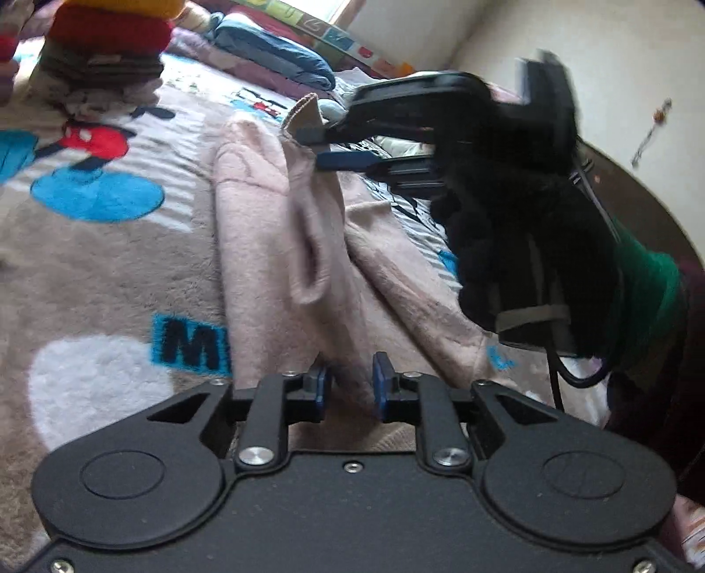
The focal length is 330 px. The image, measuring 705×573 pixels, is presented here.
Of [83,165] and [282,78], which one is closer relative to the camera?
[83,165]

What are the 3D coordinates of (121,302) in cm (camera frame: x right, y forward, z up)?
(-12.7, 14.7, -0.9)

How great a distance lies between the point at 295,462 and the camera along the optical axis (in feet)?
0.197

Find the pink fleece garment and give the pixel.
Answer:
(265,229)

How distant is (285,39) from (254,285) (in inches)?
50.97

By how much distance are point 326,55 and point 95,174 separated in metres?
1.645

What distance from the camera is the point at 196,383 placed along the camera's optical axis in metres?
0.143

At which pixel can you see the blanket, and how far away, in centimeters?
(88, 273), 14.5 centimeters

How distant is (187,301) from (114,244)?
0.068 meters

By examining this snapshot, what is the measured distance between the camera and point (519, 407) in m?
0.080

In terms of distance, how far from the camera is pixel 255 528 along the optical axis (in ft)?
0.136

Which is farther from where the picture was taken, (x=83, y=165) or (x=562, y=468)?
(x=83, y=165)

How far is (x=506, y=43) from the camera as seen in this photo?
1383 mm

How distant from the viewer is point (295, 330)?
183 mm

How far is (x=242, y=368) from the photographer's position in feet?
0.512

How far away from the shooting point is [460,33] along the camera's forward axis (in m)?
1.555

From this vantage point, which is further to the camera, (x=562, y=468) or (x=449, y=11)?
(x=449, y=11)

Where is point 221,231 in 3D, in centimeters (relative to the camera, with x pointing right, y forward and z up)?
(-9.5, 22.0, 3.8)

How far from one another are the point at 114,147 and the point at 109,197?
0.096 metres
